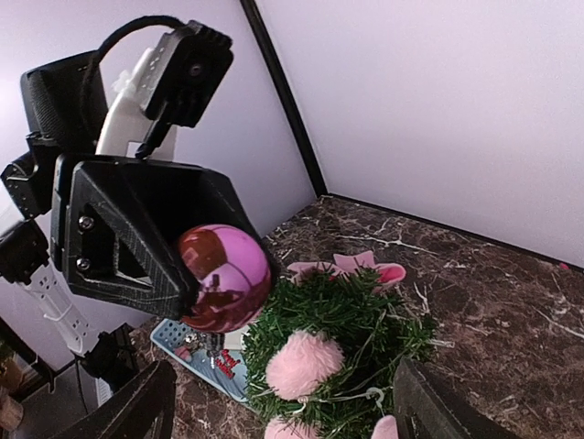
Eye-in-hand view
The z-distance from the camera to pixel 303,26 is 67.2 centimeters.
Weighing pixel 452,39 against pixel 397,364 for camera distance, the nearer is pixel 397,364.
Of the two, pixel 230,116 and pixel 445,393, the one nearest the camera is pixel 445,393.
The depth of pixel 108,147 is 14.9 centimeters.
Straight-line distance, pixel 230,116 to pixel 452,39: 58.4 centimeters.
The estimated depth of pixel 308,51 from the camera is 71.8 centimeters.
As the crow flies, pixel 308,51 to pixel 445,393 is 80.2 centimeters.
